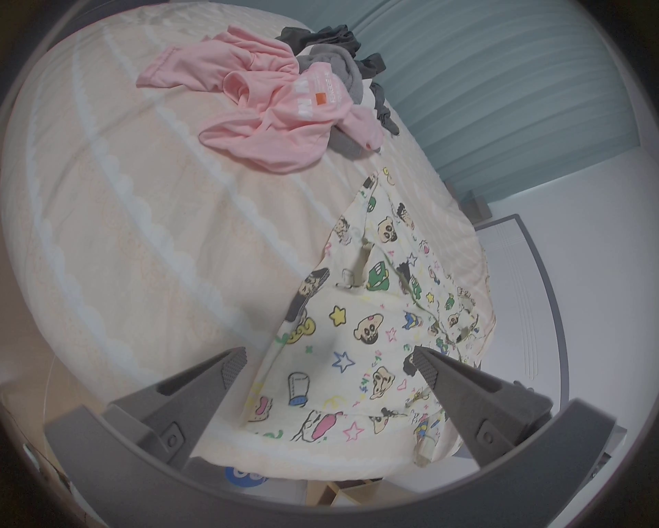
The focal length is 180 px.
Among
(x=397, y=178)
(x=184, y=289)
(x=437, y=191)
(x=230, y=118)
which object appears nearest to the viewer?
(x=184, y=289)

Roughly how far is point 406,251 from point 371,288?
13.8 cm

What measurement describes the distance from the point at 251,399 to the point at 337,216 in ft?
0.70

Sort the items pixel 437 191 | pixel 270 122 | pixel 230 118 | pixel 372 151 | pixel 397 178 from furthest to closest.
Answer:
pixel 437 191, pixel 397 178, pixel 372 151, pixel 270 122, pixel 230 118

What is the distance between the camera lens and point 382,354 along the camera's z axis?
0.703ft

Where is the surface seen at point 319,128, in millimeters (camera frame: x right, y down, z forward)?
(-10, -170, 189)

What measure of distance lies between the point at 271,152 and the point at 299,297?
5.88 inches

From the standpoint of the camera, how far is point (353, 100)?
0.693 feet

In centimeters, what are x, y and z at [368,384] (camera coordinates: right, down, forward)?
(5.0, 14.7, 19.0)

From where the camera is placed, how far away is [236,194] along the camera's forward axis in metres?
0.15

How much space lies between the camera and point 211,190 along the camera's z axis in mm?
131

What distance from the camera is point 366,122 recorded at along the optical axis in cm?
23.9

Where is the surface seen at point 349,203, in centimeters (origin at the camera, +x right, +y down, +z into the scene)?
(3.1, -8.7, 24.6)

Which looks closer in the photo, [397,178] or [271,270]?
[271,270]

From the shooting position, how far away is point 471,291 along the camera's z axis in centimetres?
51.1

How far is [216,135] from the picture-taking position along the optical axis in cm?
13.2

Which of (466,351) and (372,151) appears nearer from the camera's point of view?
(372,151)

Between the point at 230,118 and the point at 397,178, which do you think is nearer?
the point at 230,118

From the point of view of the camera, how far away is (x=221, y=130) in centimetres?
12.9

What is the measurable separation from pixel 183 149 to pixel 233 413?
0.23 m

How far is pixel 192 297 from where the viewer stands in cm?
10.6

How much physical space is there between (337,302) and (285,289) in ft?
0.20

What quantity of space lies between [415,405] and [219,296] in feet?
1.08
